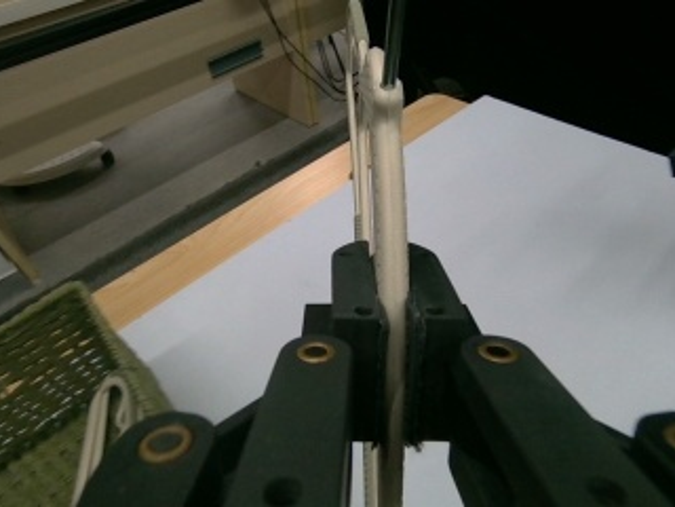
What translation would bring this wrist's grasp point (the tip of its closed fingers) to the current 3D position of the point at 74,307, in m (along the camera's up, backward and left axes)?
(-0.034, -0.237, 0.212)

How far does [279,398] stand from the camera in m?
0.06

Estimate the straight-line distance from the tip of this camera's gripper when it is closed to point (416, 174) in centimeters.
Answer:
50.2

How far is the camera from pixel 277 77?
72.23 inches

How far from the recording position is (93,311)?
325 millimetres

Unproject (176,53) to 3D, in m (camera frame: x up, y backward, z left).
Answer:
(0.609, -1.387, 0.493)

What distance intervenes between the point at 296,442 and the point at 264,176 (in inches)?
65.52

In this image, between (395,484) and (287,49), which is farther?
(287,49)

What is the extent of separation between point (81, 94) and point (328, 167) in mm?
994

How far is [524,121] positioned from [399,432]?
66.4 centimetres

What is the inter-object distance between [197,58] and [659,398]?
1.48 meters

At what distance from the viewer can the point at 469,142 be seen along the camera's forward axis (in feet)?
2.08

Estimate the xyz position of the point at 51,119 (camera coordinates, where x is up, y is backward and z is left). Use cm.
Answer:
(37.2, -125.3, 79.2)

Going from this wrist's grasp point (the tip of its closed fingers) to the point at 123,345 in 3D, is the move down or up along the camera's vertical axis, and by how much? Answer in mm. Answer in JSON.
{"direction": "down", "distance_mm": 59}

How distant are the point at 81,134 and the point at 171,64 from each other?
1.119 ft

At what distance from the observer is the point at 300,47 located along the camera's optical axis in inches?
64.97

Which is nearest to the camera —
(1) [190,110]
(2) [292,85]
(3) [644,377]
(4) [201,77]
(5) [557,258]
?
(3) [644,377]

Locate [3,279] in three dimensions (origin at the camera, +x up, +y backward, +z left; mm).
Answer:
(-79, -1352, 1002)

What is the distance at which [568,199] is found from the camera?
20.90 inches

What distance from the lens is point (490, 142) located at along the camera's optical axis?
0.63 meters

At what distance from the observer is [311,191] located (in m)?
0.62

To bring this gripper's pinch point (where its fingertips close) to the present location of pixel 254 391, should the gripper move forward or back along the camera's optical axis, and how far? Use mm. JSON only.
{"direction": "forward", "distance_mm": 285}

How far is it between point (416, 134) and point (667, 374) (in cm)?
44.7

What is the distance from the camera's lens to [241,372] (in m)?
0.41

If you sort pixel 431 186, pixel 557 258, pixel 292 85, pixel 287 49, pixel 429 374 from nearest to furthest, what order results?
pixel 429 374 → pixel 557 258 → pixel 431 186 → pixel 287 49 → pixel 292 85

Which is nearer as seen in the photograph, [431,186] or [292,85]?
[431,186]

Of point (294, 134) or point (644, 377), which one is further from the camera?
point (294, 134)
